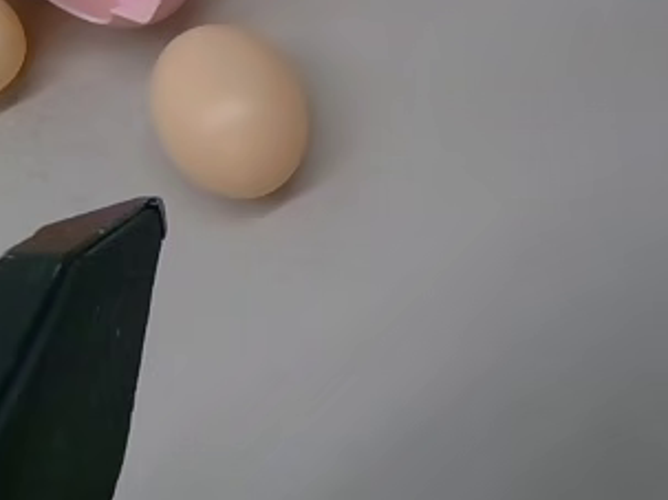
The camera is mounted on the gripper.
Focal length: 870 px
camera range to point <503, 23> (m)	0.240
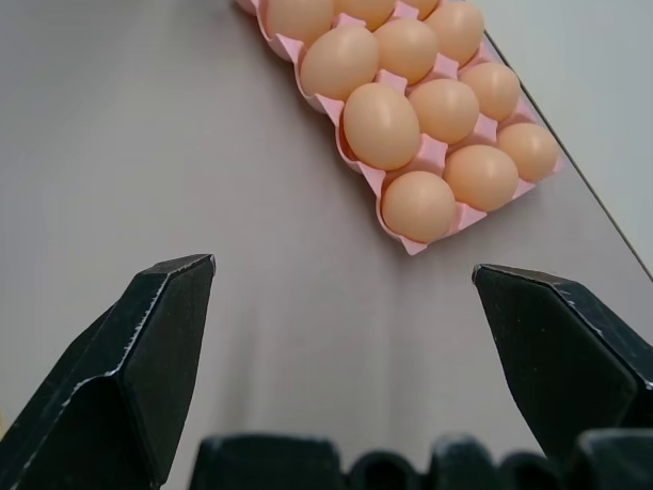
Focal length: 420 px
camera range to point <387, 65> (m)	0.252
